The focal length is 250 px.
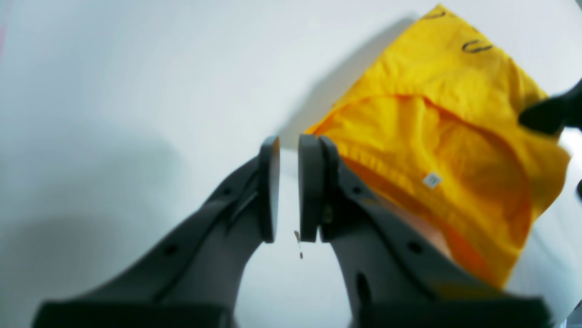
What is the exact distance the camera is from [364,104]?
0.227 m

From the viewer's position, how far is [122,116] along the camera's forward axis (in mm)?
212

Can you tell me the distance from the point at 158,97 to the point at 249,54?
0.097m

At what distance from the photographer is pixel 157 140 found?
21.2 cm

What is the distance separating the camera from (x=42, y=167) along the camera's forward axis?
0.190 m

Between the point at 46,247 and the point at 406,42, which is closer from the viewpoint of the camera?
the point at 46,247

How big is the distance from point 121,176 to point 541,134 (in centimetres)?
39.5

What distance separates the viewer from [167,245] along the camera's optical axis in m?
0.063

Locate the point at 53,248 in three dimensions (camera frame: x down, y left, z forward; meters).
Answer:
(0.059, 0.175, 0.175)

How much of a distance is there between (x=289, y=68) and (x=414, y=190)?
0.169 meters

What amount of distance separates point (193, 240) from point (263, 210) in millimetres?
33

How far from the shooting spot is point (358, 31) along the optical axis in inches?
11.21

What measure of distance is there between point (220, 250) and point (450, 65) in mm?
300

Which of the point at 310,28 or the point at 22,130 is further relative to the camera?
the point at 310,28

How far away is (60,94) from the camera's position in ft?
0.681

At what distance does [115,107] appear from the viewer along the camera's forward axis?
0.213 meters

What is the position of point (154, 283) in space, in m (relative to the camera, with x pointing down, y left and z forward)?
(0.025, 0.030, 0.052)

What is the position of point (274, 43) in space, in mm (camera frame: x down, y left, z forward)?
(-129, 22, 260)

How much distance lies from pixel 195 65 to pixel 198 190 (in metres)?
0.123

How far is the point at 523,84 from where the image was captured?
266 millimetres

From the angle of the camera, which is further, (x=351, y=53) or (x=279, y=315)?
(x=351, y=53)
